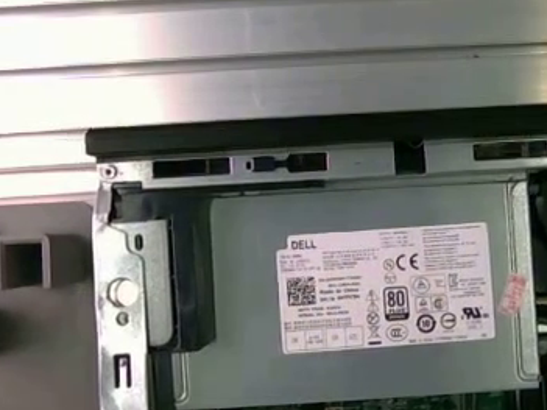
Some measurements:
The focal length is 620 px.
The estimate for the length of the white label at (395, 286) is 7.6 cm.
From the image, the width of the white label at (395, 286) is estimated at 4.2 cm.
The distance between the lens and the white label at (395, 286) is 22.4 cm.
